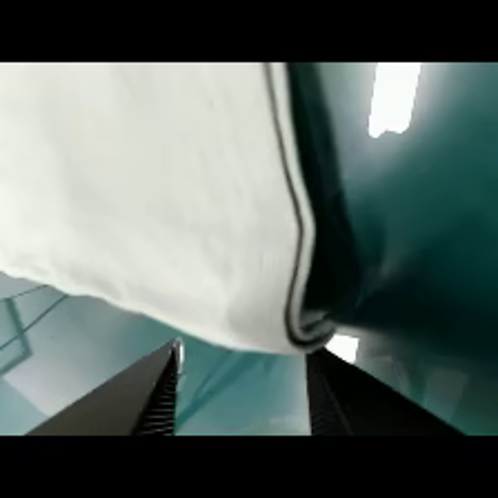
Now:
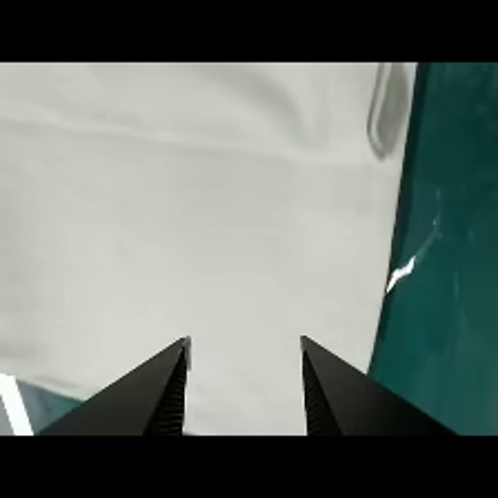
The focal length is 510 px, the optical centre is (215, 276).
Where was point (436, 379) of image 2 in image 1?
out of view
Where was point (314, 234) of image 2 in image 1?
out of view
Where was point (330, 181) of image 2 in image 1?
out of view
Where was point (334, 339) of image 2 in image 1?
out of view
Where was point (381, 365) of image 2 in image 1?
out of view
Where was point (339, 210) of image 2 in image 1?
out of view
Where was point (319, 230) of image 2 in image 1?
out of view
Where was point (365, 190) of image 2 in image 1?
out of view
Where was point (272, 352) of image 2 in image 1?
out of view
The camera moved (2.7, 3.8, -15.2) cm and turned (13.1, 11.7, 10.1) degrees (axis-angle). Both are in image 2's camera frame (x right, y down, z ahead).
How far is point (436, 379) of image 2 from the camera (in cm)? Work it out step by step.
Match in image 1: out of view, so can't triangulate
Estimated depth ≈ 28.4 cm
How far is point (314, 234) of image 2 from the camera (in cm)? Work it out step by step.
Match in image 1: out of view, so can't triangulate
Estimated depth ≈ 27.5 cm
